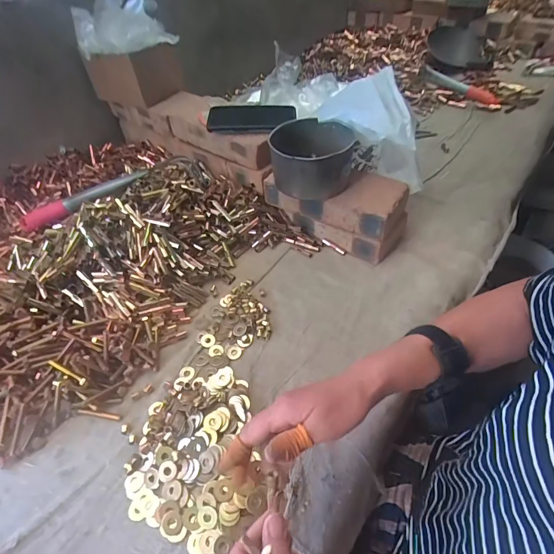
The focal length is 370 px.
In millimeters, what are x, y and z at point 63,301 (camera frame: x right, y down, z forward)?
(-309, 35, 529)

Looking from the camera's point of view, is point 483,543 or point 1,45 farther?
point 1,45

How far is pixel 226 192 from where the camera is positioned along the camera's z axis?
668mm

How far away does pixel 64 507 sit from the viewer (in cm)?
40.1

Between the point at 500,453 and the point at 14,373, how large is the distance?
56.2cm

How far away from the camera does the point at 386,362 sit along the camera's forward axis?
1.167ft

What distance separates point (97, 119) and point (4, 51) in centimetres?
18.2

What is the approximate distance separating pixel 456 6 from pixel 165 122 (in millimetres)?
939

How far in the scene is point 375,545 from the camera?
0.44m

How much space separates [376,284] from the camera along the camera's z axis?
1.928ft

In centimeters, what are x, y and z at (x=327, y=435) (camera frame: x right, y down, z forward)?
(4.4, 13.8, 31.7)

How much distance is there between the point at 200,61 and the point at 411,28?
860 millimetres

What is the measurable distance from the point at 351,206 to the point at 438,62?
0.79 meters

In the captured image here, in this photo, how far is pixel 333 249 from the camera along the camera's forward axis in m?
0.66

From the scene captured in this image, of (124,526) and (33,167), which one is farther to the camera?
(33,167)

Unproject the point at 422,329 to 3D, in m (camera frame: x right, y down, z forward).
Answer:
(0.154, 0.055, 0.387)

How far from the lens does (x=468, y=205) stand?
0.71m

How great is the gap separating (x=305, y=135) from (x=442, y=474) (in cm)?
52.1

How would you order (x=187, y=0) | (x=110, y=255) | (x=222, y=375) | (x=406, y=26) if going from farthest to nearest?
(x=406, y=26) → (x=187, y=0) → (x=110, y=255) → (x=222, y=375)

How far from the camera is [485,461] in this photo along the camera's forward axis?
0.33 m

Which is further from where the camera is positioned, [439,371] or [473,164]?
[473,164]

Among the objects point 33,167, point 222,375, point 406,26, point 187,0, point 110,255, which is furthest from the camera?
point 406,26

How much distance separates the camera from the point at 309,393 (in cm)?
34.7
